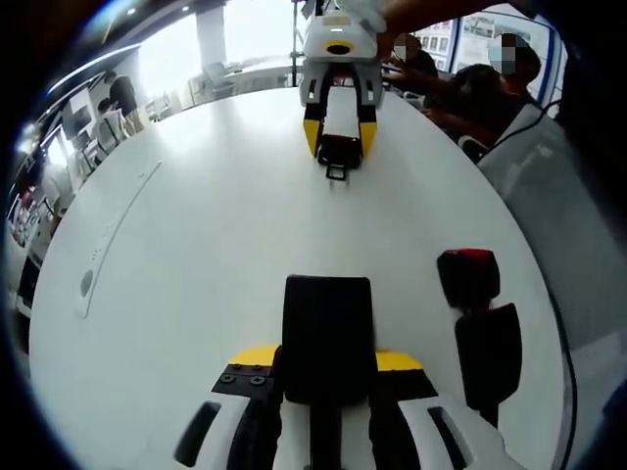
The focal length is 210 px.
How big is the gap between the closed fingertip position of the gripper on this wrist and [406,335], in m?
0.06

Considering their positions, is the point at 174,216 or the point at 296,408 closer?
the point at 296,408

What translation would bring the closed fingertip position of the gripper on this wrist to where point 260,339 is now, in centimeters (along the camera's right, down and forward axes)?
(-4.5, 0.0, 0.9)

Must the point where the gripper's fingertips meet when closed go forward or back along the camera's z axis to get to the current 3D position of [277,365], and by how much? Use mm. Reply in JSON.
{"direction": "back", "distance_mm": 34}

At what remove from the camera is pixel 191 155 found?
262 millimetres

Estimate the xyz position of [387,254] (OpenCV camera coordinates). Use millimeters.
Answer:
(52, 3, 162)

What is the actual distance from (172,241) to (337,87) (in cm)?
62.8

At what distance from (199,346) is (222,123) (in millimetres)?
410

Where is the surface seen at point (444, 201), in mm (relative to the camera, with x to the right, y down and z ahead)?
(138, -56, 203)

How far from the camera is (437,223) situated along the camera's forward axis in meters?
0.18

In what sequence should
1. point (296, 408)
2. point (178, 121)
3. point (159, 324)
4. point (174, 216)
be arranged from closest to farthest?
point (296, 408), point (159, 324), point (174, 216), point (178, 121)

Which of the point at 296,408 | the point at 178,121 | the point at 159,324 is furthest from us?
the point at 178,121

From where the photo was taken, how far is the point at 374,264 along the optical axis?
15.7cm

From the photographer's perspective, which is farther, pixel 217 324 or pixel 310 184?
pixel 310 184

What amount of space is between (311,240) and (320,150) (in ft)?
0.39

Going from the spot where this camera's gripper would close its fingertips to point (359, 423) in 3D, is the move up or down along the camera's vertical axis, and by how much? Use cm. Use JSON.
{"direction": "down", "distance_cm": 4.8}

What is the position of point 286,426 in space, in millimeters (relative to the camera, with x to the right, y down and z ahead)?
(-22, 108, 92)

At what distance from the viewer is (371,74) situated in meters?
0.17

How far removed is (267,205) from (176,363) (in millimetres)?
161

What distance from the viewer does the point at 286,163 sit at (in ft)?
0.76

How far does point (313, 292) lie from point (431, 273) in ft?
0.34

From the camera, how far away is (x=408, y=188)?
211mm

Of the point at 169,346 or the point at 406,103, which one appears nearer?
the point at 169,346

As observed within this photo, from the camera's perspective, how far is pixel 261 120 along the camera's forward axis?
12.74 inches

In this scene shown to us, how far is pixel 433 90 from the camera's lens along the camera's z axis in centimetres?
70.3

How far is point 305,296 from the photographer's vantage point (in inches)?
4.22

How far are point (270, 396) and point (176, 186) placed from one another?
27.1 centimetres
